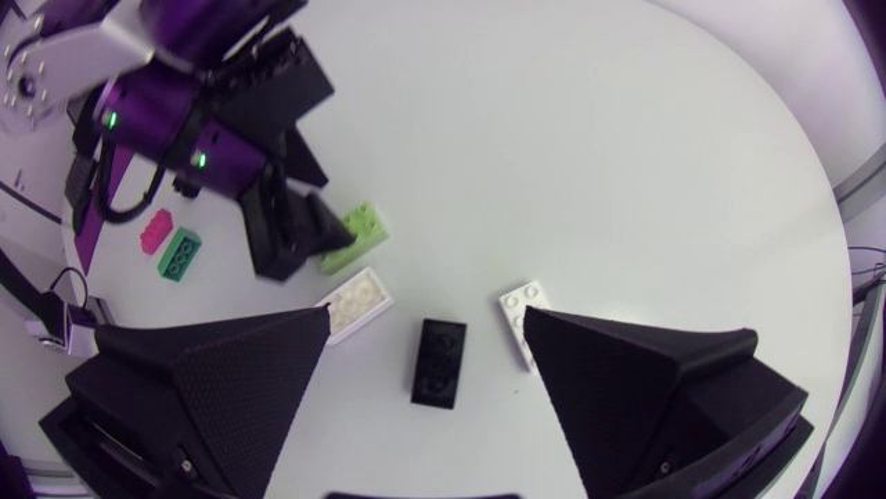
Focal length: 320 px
[request] Can you estimate how wide the large black brick @ (x=442, y=363) actually is?
a) 30 millimeters
b) 15 millimeters
[reply] a
[request] If I'm looking through this camera, how far away is the large black brick @ (x=442, y=363)?
a) 208 millimeters
b) 308 millimeters
c) 456 millimeters
[reply] a
